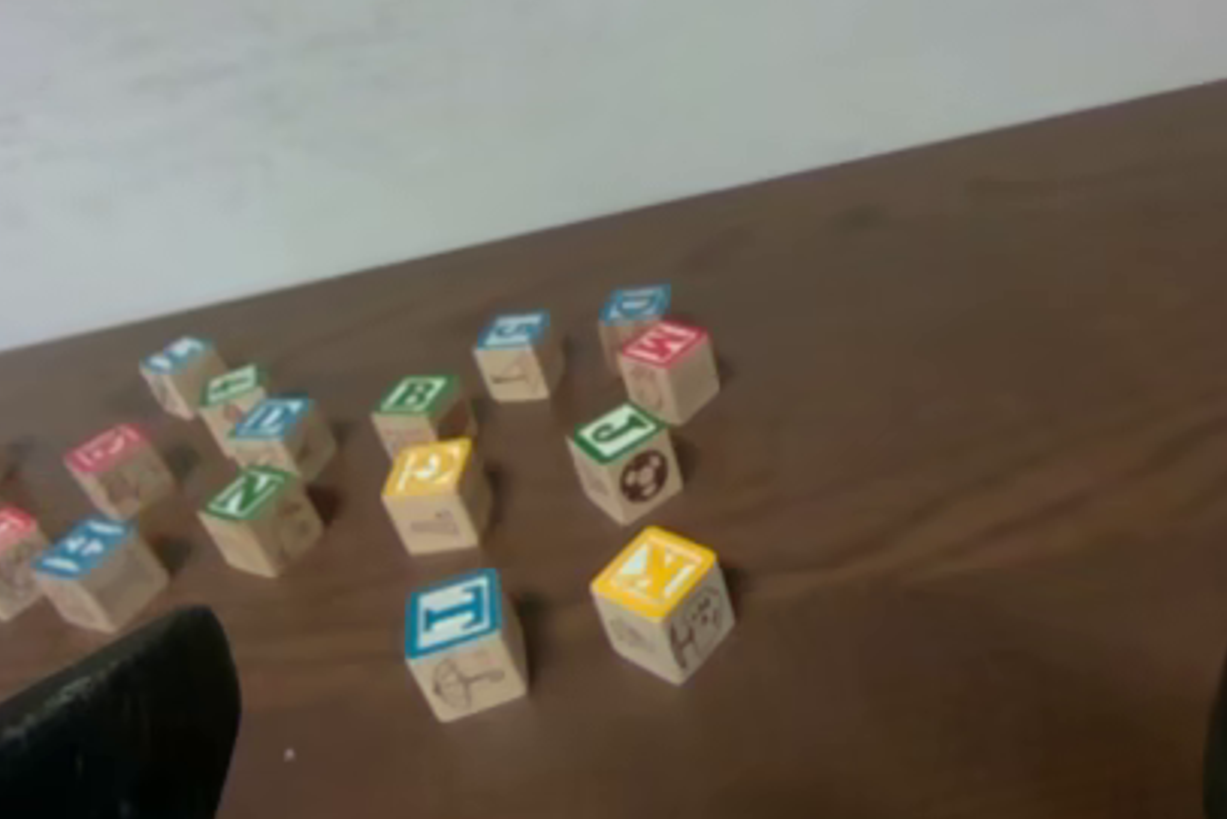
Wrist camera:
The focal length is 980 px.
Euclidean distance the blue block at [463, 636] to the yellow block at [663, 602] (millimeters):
61
